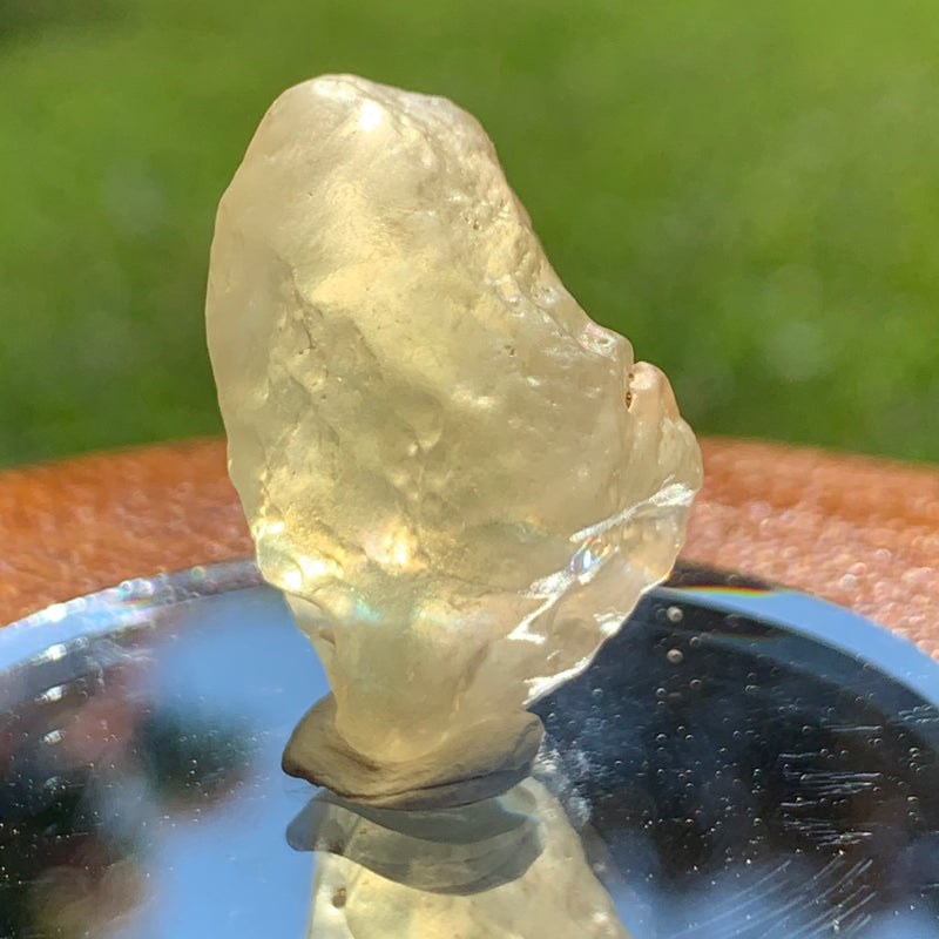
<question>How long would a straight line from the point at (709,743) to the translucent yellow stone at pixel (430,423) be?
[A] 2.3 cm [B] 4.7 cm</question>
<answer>[A] 2.3 cm</answer>
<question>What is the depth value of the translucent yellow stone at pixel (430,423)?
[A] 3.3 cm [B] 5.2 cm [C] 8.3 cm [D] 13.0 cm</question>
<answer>[C] 8.3 cm</answer>
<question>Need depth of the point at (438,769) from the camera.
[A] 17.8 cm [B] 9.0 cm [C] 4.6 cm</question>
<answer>[B] 9.0 cm</answer>
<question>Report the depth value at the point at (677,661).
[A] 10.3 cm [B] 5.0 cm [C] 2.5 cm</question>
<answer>[A] 10.3 cm</answer>
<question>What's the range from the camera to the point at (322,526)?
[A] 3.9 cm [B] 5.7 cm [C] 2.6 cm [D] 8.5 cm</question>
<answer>[D] 8.5 cm</answer>
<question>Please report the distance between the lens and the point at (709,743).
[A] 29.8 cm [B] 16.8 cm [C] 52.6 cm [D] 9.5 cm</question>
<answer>[D] 9.5 cm</answer>
